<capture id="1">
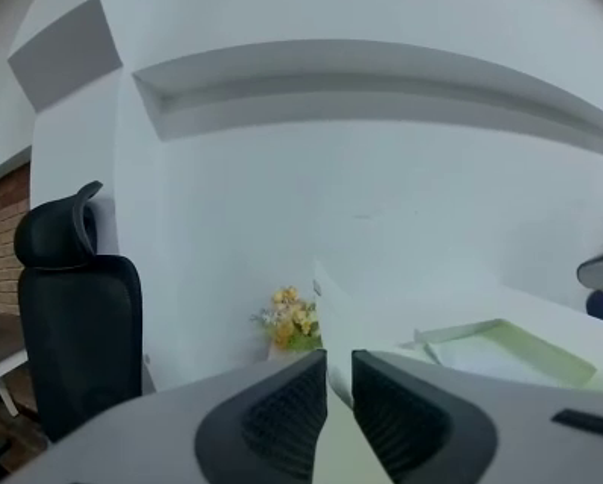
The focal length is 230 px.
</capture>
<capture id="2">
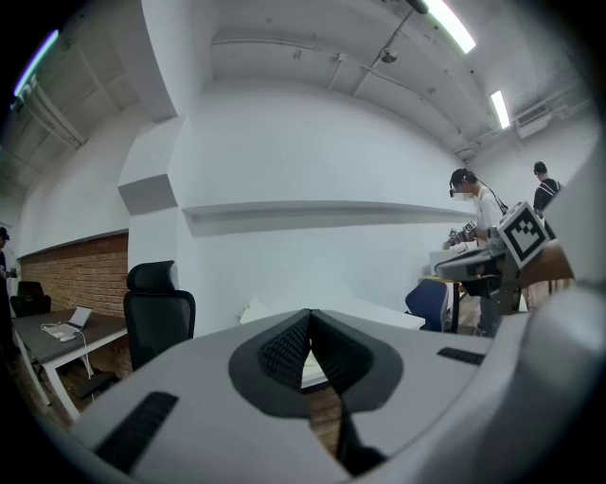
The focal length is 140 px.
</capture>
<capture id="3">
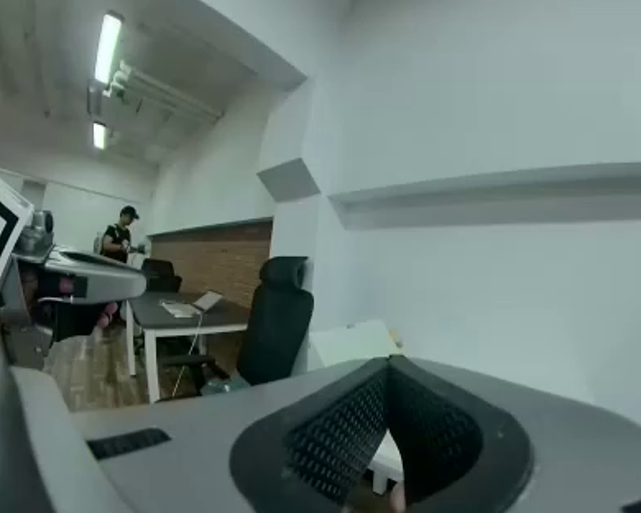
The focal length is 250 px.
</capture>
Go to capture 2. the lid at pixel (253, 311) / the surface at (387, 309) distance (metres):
0.69
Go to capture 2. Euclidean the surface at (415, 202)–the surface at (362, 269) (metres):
0.90
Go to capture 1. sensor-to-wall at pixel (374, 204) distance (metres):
0.63
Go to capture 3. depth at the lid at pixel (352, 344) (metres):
0.68
